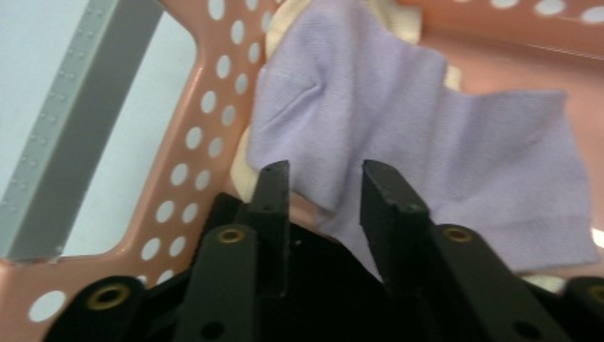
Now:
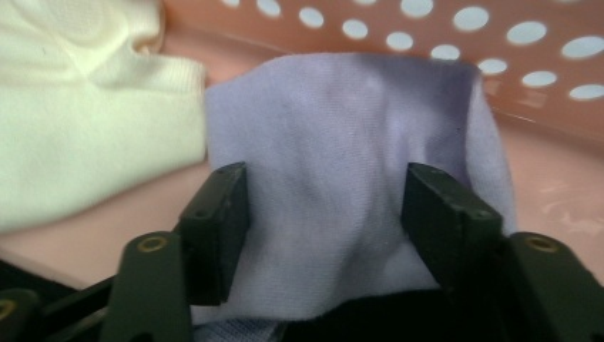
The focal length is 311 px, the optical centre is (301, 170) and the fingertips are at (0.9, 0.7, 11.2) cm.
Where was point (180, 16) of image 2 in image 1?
[434, 17]
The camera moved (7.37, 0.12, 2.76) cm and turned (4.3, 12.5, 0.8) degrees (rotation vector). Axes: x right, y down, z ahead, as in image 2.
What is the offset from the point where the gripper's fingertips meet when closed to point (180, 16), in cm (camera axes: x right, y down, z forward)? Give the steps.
Match in image 1: (434, 17)
Lens distortion: small
Without the rotation = (434, 17) rotated by (-4.3, -12.5, -0.8) degrees = (355, 52)
Shift in x = 355 - 180 = 175 px
Pixels from centre = 355 - 301 = 54 px
Depth = (focal length * move right - pixels from centre * move ahead) / shift = (311 * 7.37 - 54 * 2.76) / 175 = (2292.07 - 149.04) / 175 = 2143.03 / 175 = 12.2 cm
Right of the camera = (x - centre x) * depth / focal length = (180 - 301) * 12.2 / 311 = -4.7 cm
Down from the camera = (y - centre y) * depth / focal length = (16 - 170) * 12.2 / 311 = -6.0 cm
From the fingertips = (right, down, depth) - fingertips = (-4.7, -6.0, 12.2) - (0.9, 0.7, 11.2) = (-5.6, -6.7, 1.0) cm
Between the fingers? no
